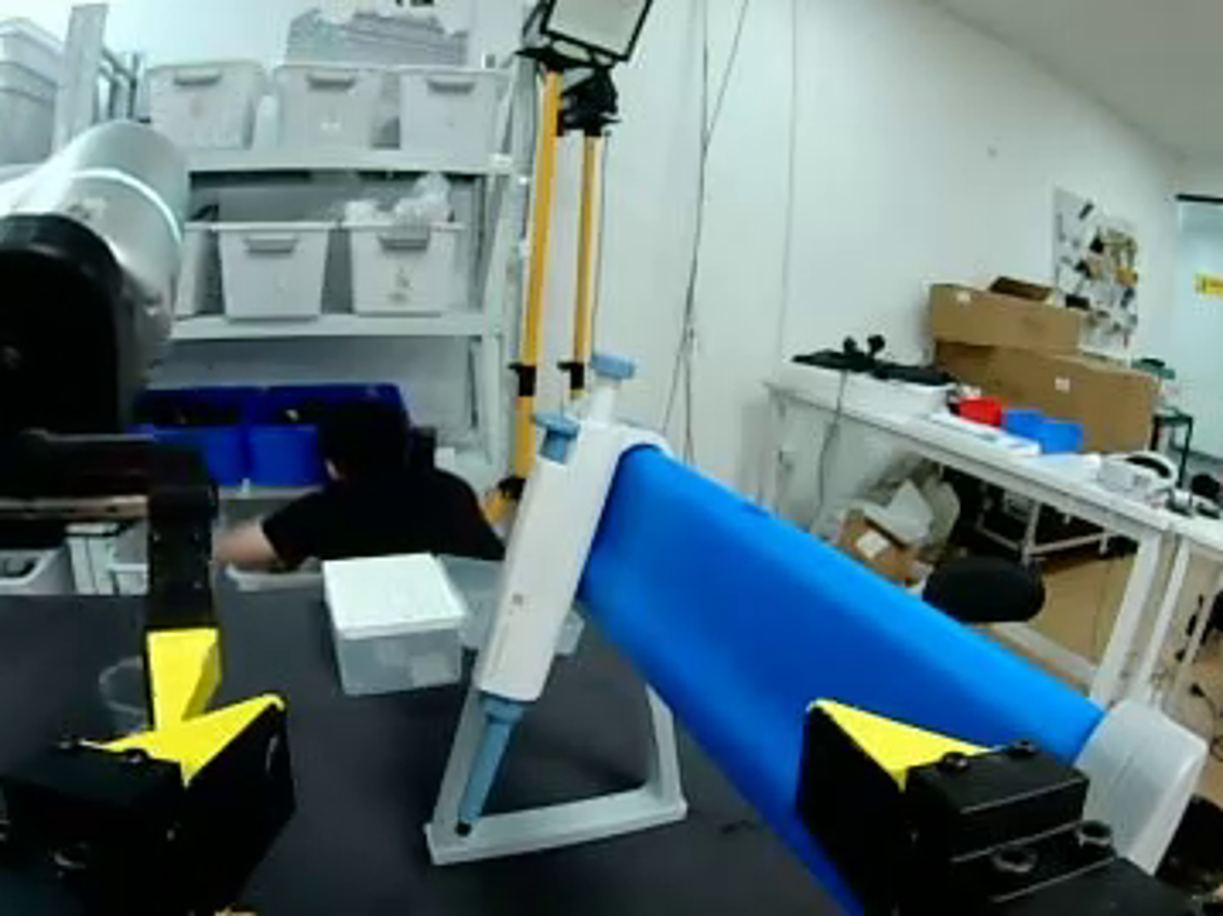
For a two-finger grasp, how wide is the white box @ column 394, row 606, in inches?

4.0 inches.

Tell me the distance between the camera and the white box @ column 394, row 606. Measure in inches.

22.3 inches.

